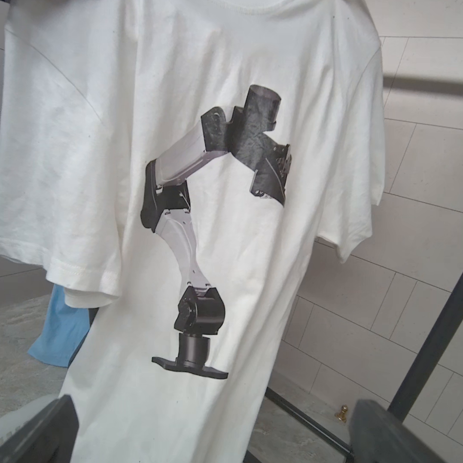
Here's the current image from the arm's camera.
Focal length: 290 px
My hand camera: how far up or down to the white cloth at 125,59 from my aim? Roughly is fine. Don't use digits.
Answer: up eleven centimetres
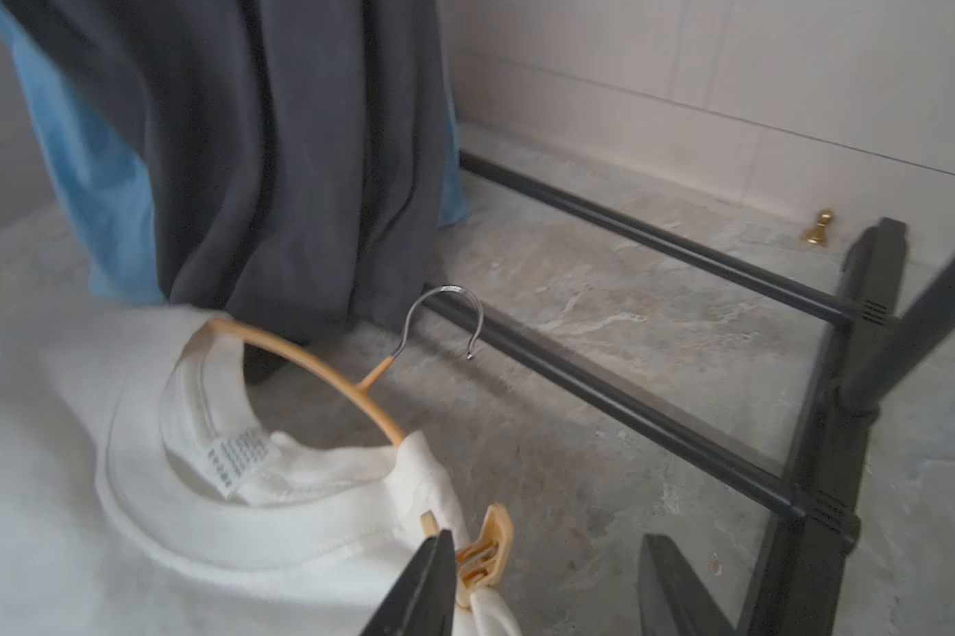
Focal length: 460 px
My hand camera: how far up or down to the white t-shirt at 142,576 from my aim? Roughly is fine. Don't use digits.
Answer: down ten centimetres
